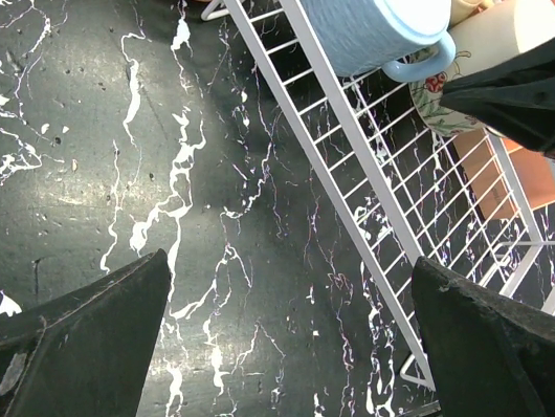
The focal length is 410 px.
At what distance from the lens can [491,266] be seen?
0.528m

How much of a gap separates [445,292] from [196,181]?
0.242m

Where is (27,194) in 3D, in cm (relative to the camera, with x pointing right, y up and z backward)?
(-15.6, 0.9, -26.0)

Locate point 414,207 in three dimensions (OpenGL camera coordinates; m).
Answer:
(0.152, 0.000, -0.450)

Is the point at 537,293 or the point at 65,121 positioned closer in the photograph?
the point at 65,121

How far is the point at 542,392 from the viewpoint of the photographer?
2.63 inches

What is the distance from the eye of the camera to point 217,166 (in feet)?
1.091

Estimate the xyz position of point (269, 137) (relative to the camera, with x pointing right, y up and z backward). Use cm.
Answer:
(-0.7, 6.2, -36.3)

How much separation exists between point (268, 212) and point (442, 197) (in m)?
0.246

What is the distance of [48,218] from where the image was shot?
265 mm

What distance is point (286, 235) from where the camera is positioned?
362 mm

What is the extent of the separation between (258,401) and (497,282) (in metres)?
0.382

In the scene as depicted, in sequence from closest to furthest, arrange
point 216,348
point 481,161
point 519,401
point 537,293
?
1. point 519,401
2. point 216,348
3. point 481,161
4. point 537,293

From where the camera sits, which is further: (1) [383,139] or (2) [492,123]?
(1) [383,139]

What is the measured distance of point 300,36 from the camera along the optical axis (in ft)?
0.862

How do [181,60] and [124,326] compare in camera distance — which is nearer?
[124,326]

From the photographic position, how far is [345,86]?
1.354ft

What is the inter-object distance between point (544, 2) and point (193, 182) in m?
0.334

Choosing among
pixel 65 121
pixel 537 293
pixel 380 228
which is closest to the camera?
pixel 65 121

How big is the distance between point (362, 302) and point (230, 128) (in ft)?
0.689

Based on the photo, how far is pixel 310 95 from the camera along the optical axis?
1.291 feet

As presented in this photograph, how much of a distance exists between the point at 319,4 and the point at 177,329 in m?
0.263

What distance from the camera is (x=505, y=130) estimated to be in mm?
291
